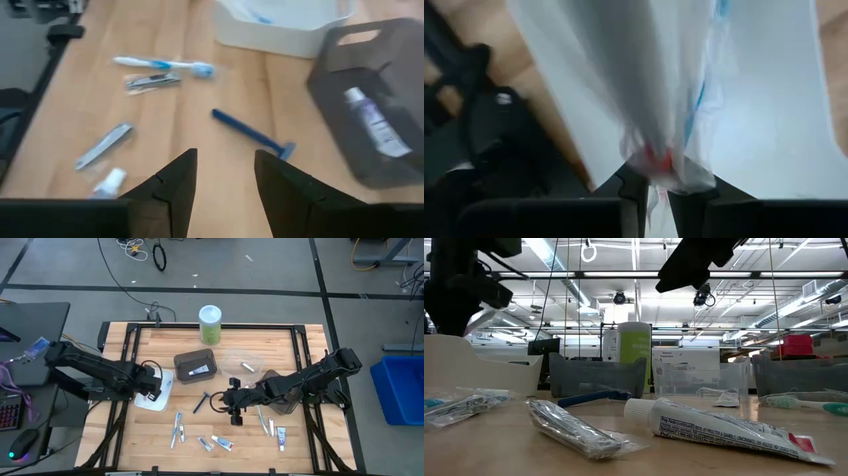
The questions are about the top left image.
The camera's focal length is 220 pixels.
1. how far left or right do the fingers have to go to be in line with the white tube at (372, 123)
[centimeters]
Should be 19.6 centimeters right.
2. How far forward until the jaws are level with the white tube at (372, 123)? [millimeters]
Approx. 157 millimeters.
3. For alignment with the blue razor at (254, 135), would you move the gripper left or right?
The blue razor at (254, 135)? right.
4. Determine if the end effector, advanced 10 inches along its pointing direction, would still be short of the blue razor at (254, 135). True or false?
false
